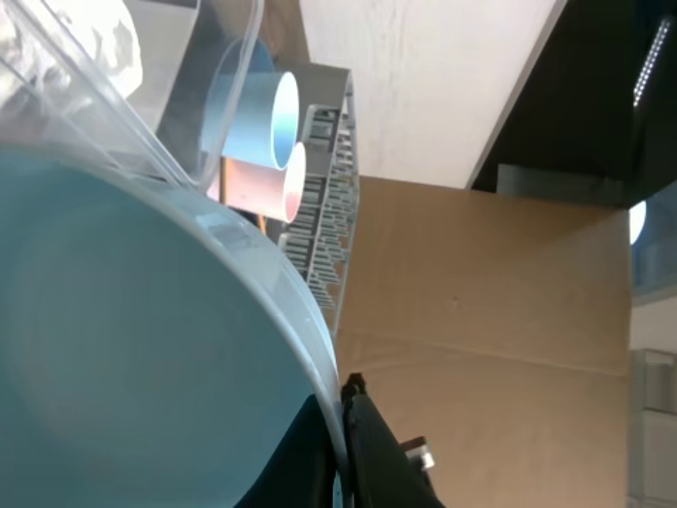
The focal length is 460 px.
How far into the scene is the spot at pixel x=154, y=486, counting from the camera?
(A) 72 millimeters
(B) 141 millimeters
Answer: (B)
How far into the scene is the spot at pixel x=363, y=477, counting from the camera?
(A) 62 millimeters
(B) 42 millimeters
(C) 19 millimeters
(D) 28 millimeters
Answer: (A)
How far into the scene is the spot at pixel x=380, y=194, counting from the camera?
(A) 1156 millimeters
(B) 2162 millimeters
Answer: (A)
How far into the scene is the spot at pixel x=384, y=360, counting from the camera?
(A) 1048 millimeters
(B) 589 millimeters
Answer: (A)
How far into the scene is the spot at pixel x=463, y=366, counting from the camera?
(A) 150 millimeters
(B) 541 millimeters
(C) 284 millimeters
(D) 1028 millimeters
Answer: (D)
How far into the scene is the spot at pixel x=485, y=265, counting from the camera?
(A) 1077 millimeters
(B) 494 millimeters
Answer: (A)
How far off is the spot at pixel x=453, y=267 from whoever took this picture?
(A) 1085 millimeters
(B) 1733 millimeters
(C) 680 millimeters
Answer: (A)
